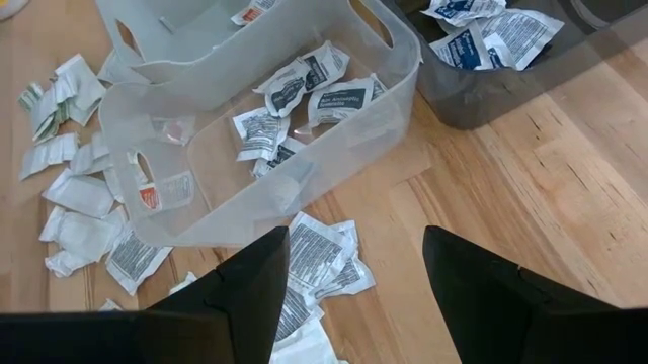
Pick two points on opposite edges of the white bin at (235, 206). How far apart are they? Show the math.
Real size: about 13.8 cm
Edge pixels: (228, 40), (310, 202)
Apparent size = sqrt((310 - 228)^2 + (202 - 40)^2) = 182 px
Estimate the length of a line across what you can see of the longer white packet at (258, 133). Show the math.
Real size: about 4.0 cm
Edge pixels: (239, 134), (287, 132)
Apparent size = sqrt((287 - 239)^2 + (134 - 132)^2) = 48 px
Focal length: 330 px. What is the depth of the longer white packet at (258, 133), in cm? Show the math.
Depth = focal length * real size / apparent size = 330 * 4.0 / 48 = 27.5 cm
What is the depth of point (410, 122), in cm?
25.2
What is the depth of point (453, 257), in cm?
8.5
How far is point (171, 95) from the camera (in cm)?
26.8
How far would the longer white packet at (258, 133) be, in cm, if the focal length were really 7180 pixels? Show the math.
Depth = focal length * real size / apparent size = 7180 * 4.0 / 48 = 598.3 cm
